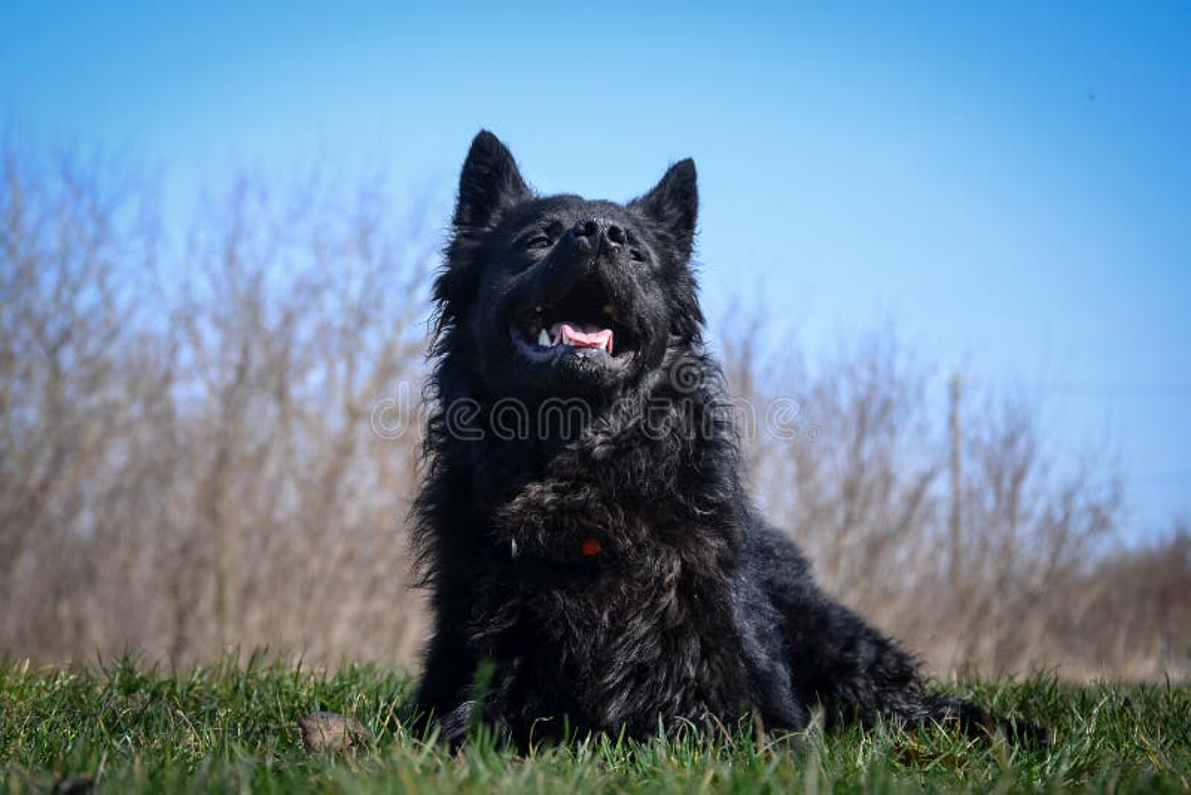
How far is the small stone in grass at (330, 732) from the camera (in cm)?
327.7
